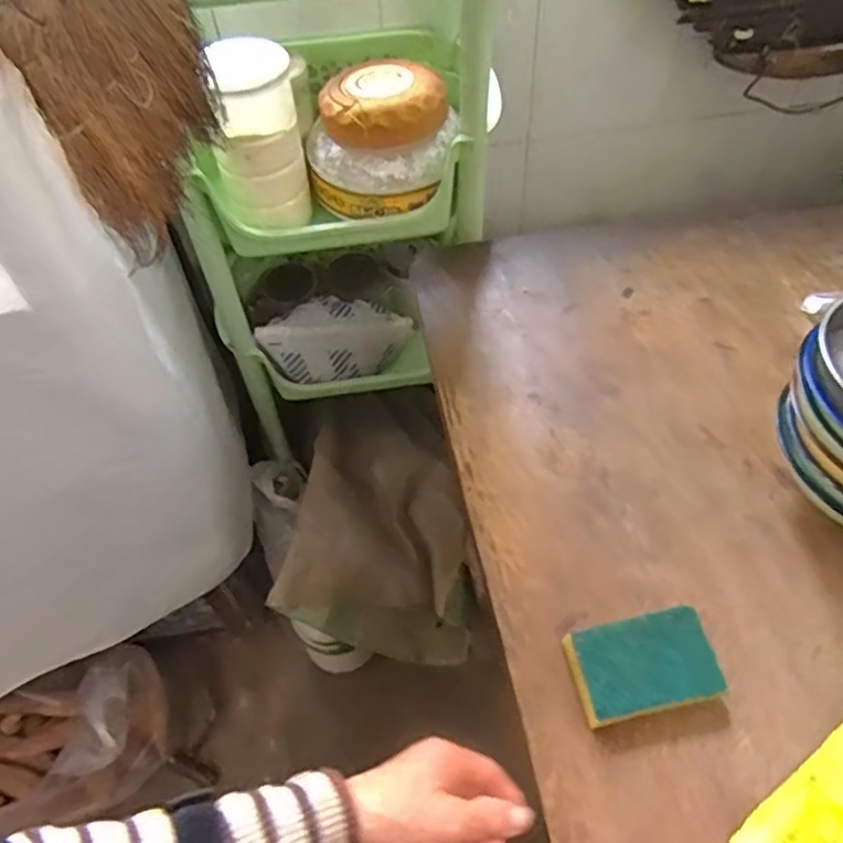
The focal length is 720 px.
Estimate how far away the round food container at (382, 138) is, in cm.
84.4
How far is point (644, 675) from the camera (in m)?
0.525
